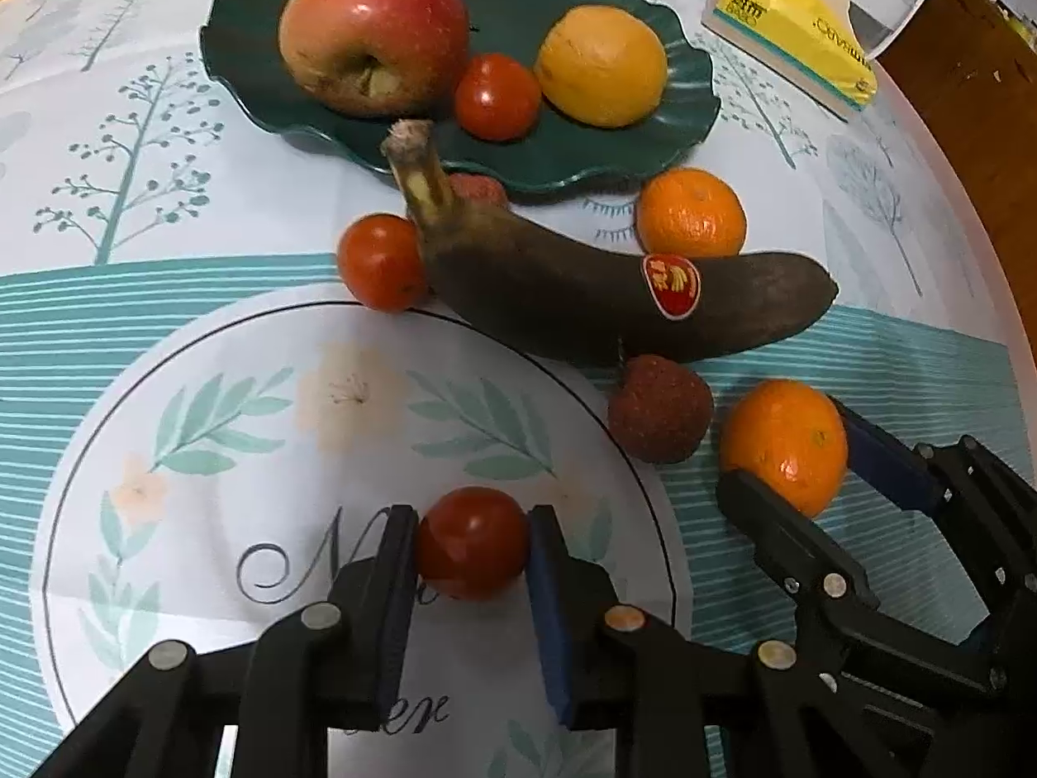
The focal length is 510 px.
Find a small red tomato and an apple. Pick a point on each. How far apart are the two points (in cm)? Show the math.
Small red tomato: pixel (473, 542), depth ≈ 10.9 cm
Apple: pixel (376, 31), depth ≈ 12.6 cm
Difference across the image ≈ 14.7 cm
Depth difference = 12.6 − 10.9 = 1.7 cm
Straight-line distance = √(difference across the image² + depth difference²) = √(14.7² + 1.7²) = 14.8 cm
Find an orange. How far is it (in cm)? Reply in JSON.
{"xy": [602, 65], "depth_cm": 15.4}
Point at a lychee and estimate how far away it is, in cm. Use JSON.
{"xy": [658, 408], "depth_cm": 12.8}
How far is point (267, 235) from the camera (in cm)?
15.4
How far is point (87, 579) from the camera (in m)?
0.111
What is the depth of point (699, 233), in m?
0.149
